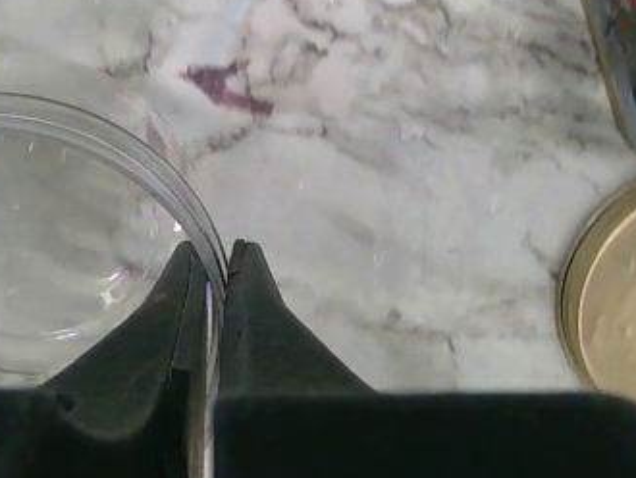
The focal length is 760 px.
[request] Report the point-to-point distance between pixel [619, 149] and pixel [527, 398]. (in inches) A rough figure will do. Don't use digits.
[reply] Eight inches
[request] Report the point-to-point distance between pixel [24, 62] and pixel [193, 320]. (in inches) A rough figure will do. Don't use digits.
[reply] Five inches
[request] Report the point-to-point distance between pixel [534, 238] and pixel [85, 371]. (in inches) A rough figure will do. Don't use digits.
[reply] Seven inches
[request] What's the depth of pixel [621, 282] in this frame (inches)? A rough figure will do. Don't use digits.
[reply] Nine inches
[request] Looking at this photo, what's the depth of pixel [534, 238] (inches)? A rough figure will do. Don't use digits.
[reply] Nine inches
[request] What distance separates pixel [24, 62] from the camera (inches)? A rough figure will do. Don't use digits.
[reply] Eight inches
